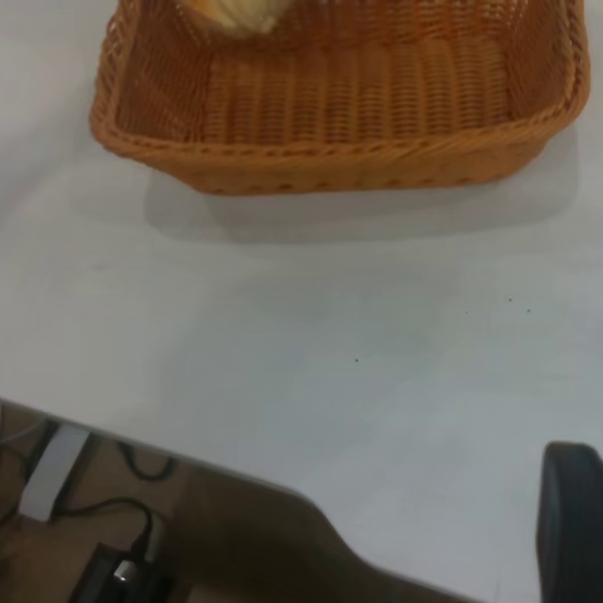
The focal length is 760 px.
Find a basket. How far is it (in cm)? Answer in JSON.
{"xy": [364, 93], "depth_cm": 54.0}
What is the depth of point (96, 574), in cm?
112.0
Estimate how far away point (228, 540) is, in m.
1.20
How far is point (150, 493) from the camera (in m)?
1.25
